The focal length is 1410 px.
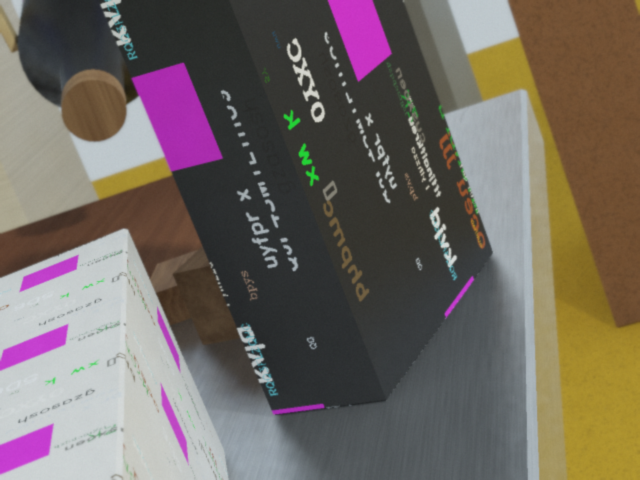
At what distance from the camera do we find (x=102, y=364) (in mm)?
270

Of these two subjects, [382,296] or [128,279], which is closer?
[128,279]

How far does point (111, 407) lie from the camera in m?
0.246

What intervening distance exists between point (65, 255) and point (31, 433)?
12.0 cm

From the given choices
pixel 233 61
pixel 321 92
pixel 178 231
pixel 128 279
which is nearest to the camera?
pixel 128 279

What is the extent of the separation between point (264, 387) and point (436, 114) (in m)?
0.104

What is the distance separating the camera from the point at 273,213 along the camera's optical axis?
369 millimetres

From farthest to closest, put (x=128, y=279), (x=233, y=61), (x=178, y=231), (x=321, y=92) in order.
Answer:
(x=178, y=231) > (x=321, y=92) > (x=233, y=61) > (x=128, y=279)

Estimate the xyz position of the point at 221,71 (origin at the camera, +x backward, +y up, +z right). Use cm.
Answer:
(-35.8, 4.3, -2.5)

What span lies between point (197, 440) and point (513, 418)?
7.7cm

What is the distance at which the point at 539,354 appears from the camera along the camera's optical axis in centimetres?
38.8

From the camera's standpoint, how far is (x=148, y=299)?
0.351 m

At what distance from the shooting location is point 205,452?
34.2 centimetres

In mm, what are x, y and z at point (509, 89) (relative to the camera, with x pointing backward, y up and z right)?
(-4185, 447, 562)

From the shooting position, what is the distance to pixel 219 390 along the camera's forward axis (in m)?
0.434

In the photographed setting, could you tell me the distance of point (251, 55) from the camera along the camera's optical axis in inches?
13.86

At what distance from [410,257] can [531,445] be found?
9.1 cm

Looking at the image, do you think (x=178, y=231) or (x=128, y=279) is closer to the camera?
(x=128, y=279)

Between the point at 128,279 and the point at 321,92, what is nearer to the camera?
the point at 128,279

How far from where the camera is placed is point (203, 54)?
35.8cm

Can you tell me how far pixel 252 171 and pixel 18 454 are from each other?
141 mm

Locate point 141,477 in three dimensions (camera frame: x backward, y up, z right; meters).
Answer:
(-0.235, -0.040, -0.030)
